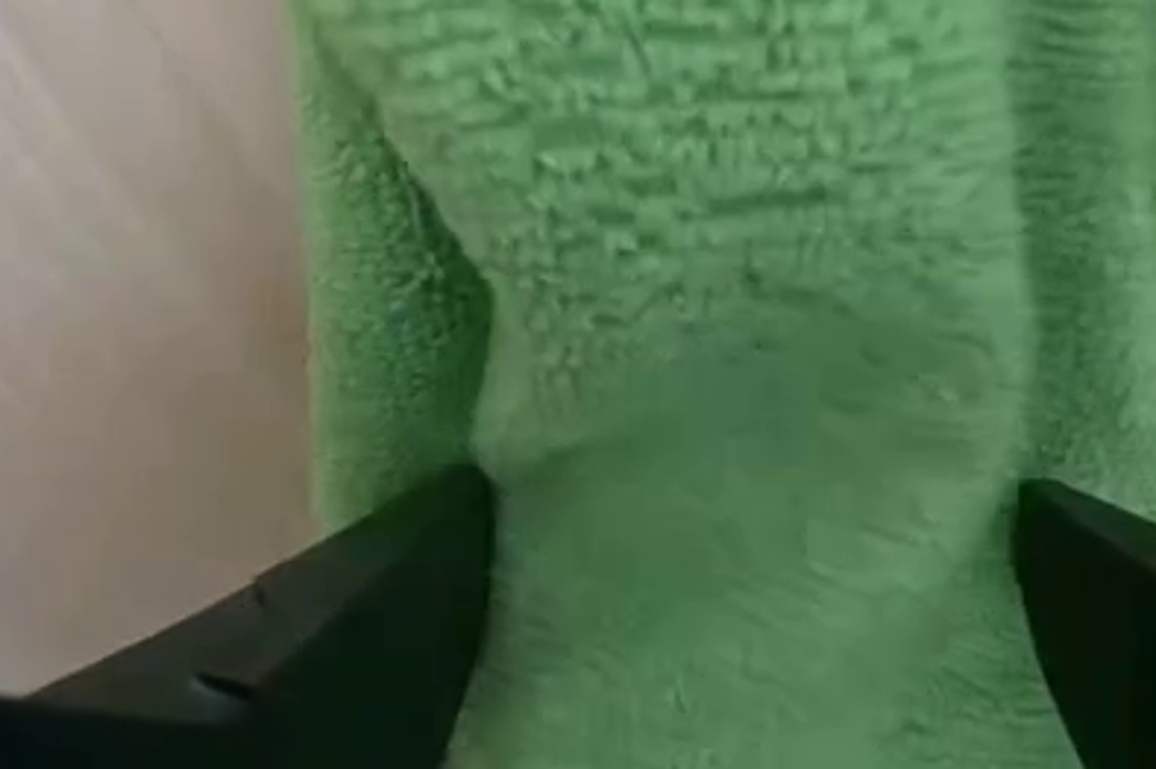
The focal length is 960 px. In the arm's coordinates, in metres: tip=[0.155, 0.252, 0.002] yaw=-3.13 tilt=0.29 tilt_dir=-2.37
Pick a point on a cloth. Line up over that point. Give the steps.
Cloth: at (752, 471)
Where the gripper would land: (764, 501)
Gap right in the picture ≈ -0.004 m
Gap up in the picture ≈ 0.006 m
Picture right, in the arm's axes = (cos(yaw), sin(yaw)) = (cos(-3.13), sin(-3.13)) = (-1.000, -0.012)
Picture up, in the arm's axes = (-sin(yaw), cos(yaw)) = (0.012, -1.000)
Move = gap right · picture right + gap up · picture up = -0.004 · (-1.000, -0.012) + 0.006 · (0.012, -1.000) = (0.004, -0.006) m
Goal = tip + move = (0.155, 0.252) + (0.004, -0.006) = (0.159, 0.246) m
Distance to move = √(0.004² + (-0.006)²) = 0.007 m
Lined up to begin with (within 0.02 m)? 0.007 < 0.02, so yes
